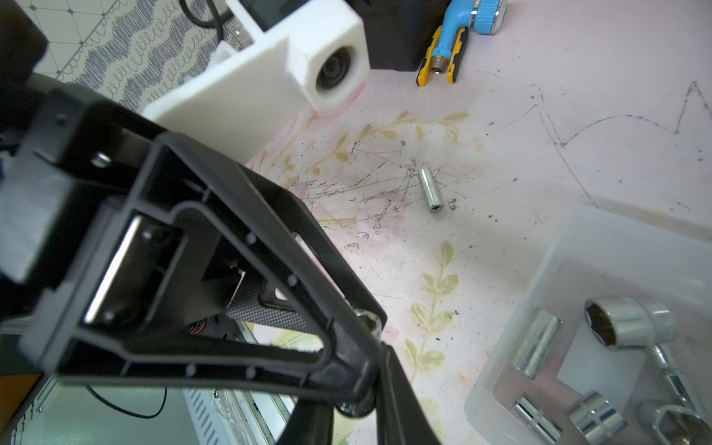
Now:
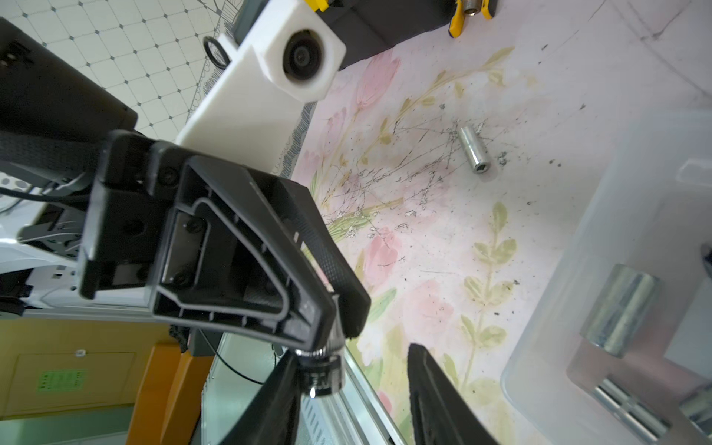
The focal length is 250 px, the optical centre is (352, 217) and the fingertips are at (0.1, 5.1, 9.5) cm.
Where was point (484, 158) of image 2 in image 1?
[439, 200]
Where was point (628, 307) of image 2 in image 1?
[541, 341]
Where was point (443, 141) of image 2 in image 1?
[401, 174]
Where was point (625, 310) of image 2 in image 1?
[540, 343]
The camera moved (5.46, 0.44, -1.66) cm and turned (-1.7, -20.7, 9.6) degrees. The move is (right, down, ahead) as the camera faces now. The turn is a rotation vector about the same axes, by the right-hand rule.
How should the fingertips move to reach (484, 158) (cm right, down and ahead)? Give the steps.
Match in image 1: (439, 200)
Lens distortion: small
With the camera's turn undone = (439, 200) rotated by (1.7, 20.7, -9.6) degrees = (555, 161)
Parallax in x = 555 - 484 = 71 px
Pixels from centre = 555 - 352 = 203 px
Depth = (focal length × move right - pixels from centre × move ahead) / parallax = (250 × 5.46 - 203 × (-1.66)) / 71 = (1365 - (-336.98)) / 71 = 1701.98 / 71 = 24.0 cm
Right of the camera ≈ 12.7 cm
Down from the camera ≈ -5.2 cm
From the fingertips = (right, down, depth) - fingertips = (12.7, -5.2, 24.0) - (0.1, 5.1, 9.5) = (12.6, -10.3, 14.5) cm
Between the fingers? no
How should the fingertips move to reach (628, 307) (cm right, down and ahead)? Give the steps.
Match in image 1: (541, 341)
Lens distortion: small
With the camera's turn undone = (541, 341) rotated by (1.7, 20.7, -9.6) degrees = (775, 334)
Parallax in x = 775 - 628 = 147 px
Pixels from centre = 775 - 352 = 423 px
Depth = (focal length × move right - pixels from centre × move ahead) / parallax = (250 × 5.46 - 423 × (-1.66)) / 147 = (1365 - (-702.18)) / 147 = 2067.18 / 147 = 14.1 cm
Right of the camera ≈ 15.6 cm
Down from the camera ≈ 4.8 cm
From the fingertips = (right, down, depth) - fingertips = (15.6, 4.8, 14.1) - (0.1, 5.1, 9.5) = (15.5, -0.3, 4.6) cm
Between the fingers? no
